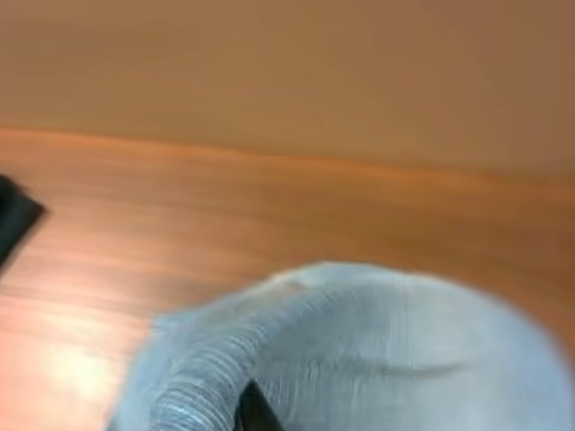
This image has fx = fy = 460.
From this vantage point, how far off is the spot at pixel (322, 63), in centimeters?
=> 42 cm, roughly.
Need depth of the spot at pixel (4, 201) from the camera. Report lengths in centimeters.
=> 55 cm.
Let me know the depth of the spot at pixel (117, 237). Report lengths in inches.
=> It's 21 in away.
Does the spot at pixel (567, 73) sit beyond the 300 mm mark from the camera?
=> Yes.
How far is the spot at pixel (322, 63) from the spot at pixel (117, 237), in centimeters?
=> The distance is about 30 cm.
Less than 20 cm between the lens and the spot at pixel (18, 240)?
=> No.
